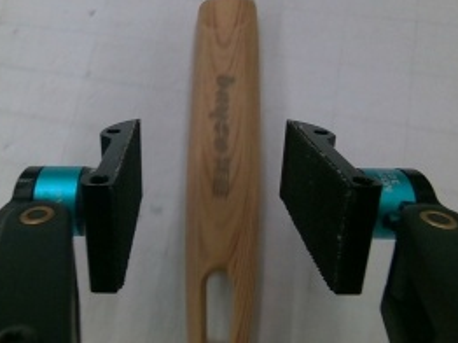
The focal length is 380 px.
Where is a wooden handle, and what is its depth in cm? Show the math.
Position in the image: (224, 160)
Opposite edges: (187, 167), (259, 168)
Size in the image = √((259 - 187)² + (168 - 167)²) = 72 px
Physical size ≈ 2.2 cm
Distance = focal length · physical size / size in the image = 380 · 2.2 / 72 = 11.6 cm
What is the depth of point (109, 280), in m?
0.080
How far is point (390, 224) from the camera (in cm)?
7.7
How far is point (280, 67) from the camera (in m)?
0.141
